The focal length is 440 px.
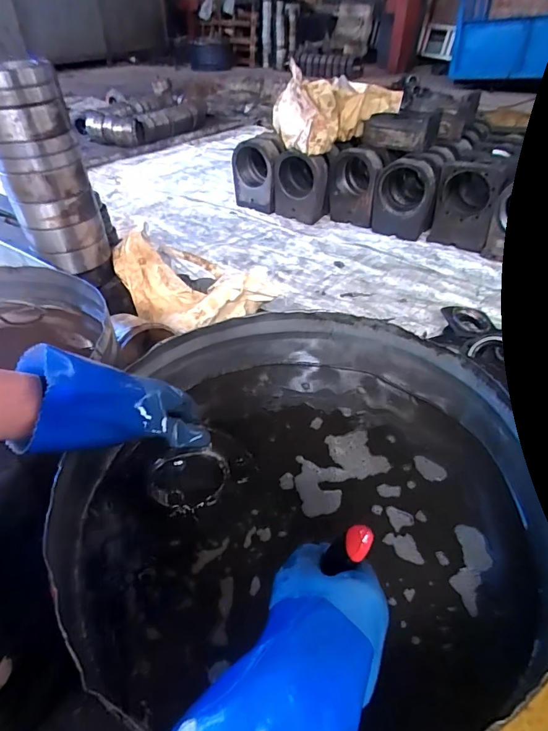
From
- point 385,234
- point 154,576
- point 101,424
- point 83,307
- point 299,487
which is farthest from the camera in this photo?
point 385,234

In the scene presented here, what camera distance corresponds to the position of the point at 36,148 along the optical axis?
0.896m

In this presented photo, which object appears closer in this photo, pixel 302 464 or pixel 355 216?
pixel 302 464

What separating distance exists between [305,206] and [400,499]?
130.7cm

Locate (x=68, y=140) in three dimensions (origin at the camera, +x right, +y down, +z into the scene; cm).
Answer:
(-43.5, -47.6, 93.2)

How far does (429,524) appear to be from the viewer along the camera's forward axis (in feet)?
1.698

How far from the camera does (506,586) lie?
47.0 centimetres

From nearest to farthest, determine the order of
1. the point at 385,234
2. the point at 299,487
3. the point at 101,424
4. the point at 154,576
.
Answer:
the point at 101,424 < the point at 154,576 < the point at 299,487 < the point at 385,234

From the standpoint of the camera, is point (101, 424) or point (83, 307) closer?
point (101, 424)

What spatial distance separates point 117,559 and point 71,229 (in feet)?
2.607

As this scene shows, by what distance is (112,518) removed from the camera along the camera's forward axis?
52.9cm

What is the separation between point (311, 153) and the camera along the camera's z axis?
1.454 meters

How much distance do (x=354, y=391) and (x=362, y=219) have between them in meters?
1.041

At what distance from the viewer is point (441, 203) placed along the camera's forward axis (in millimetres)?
1441

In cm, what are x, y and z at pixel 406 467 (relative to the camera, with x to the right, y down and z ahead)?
(17.6, 13.6, 58.3)

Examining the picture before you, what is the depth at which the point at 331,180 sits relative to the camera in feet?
5.021

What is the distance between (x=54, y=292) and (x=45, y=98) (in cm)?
39.5

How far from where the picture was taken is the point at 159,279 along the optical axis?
1.074 metres

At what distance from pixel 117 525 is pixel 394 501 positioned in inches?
13.22

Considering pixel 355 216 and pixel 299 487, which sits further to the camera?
pixel 355 216

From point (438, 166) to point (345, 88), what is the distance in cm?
42.2

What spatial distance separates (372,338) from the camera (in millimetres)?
677

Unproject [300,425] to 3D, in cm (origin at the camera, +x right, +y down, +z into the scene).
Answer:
(3.8, 8.8, 64.1)
